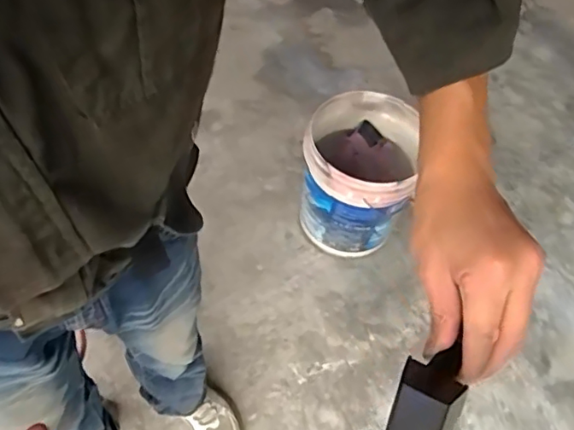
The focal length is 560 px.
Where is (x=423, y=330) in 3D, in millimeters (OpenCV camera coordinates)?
(353, 300, 1449)

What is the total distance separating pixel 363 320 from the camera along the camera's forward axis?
1444 millimetres

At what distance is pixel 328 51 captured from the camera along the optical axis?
1982 mm

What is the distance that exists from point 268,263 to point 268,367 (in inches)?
11.32

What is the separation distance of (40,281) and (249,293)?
116.3 cm

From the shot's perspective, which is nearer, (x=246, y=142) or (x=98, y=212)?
(x=98, y=212)

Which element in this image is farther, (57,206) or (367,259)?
(367,259)

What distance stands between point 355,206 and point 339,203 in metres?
0.054

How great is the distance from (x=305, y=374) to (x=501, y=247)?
1096mm

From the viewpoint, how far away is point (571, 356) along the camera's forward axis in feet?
4.764

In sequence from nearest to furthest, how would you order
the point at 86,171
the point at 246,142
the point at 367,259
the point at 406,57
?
the point at 86,171 < the point at 406,57 < the point at 367,259 < the point at 246,142

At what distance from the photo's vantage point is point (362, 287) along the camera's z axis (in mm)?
1508

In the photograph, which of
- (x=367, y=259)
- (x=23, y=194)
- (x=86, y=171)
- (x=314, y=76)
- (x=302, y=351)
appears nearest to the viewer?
(x=23, y=194)

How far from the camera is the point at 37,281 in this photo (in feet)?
1.011

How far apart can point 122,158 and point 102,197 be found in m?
0.025

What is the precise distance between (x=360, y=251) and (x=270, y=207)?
0.289 m

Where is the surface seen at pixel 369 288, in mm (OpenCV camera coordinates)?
(222, 199, 1506)

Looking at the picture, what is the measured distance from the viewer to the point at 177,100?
0.337 m

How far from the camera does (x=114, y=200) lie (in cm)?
32.7

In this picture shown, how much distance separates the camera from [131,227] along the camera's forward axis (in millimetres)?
346

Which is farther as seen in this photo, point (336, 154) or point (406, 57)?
point (336, 154)

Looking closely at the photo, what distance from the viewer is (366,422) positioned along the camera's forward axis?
4.291 ft

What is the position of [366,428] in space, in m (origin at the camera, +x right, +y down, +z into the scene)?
(0.186, 0.497, 1.301)
